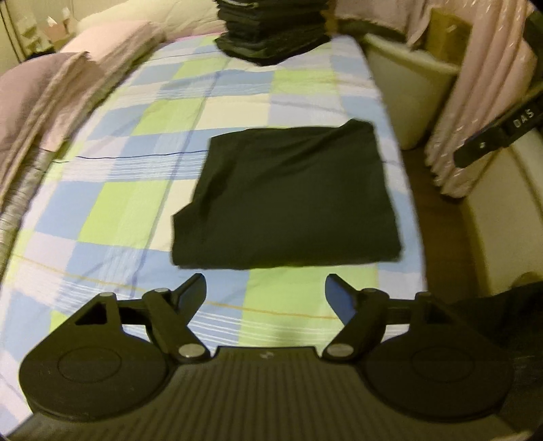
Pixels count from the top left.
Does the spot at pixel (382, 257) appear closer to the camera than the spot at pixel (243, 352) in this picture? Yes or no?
No
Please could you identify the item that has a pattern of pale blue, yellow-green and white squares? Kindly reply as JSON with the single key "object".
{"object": "bedsheet"}
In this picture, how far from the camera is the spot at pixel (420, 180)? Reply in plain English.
It's 43.9 inches away.
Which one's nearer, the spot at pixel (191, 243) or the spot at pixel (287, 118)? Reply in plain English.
Pretty sure it's the spot at pixel (191, 243).
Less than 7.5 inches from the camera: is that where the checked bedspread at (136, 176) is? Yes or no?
No
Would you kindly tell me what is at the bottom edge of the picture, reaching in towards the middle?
It is a black two-fingered gripper.
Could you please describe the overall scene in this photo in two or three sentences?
A wide-angle view looks down on a bed covered with a pastel checked sheet, with a dark piece of fabric lying on it. Pillows are at the left, a stack of dark folded items is at the top, and curtains hang at the upper right. Black gripper parts reach in from the bottom edge.
